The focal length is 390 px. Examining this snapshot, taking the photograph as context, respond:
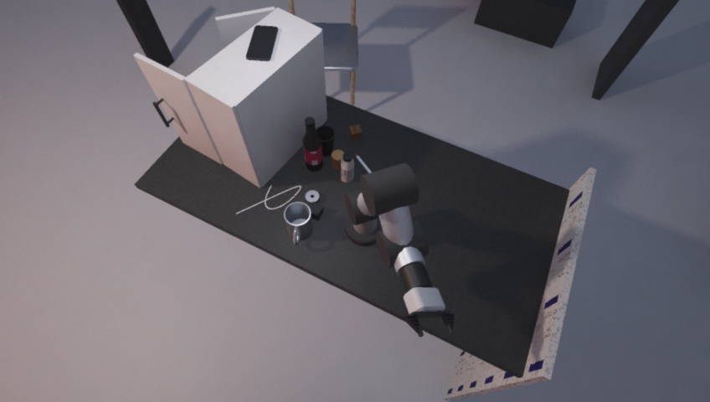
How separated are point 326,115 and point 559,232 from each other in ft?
2.963

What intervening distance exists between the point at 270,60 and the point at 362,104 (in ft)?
5.767

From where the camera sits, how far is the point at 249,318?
6.612ft

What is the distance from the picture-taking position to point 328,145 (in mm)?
1329

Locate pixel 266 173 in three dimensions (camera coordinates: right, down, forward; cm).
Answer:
(-29.5, -9.1, 129.8)

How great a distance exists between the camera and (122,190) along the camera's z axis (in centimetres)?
237.3

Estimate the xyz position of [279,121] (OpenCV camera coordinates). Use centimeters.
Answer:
(-23.4, -24.4, 119.8)

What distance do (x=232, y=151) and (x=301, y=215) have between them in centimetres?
29.6

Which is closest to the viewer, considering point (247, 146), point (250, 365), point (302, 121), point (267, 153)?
point (247, 146)

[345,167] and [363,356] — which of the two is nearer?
[345,167]

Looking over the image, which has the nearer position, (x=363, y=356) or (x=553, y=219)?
(x=553, y=219)

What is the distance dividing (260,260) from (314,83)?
48.35 inches

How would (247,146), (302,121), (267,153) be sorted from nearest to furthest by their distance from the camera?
(247,146), (267,153), (302,121)

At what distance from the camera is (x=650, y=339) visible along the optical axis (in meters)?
2.018

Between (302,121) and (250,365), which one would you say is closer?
(302,121)

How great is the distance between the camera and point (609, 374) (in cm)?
192.8

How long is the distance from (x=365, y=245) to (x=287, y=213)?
26.1 cm

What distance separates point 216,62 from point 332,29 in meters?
1.592

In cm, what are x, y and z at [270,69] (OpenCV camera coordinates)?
(-23.1, -35.5, 105.3)

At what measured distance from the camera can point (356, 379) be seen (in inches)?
74.23

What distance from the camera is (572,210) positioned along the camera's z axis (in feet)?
4.055

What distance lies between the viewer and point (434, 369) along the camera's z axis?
191.7 centimetres

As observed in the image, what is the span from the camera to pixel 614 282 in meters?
2.166
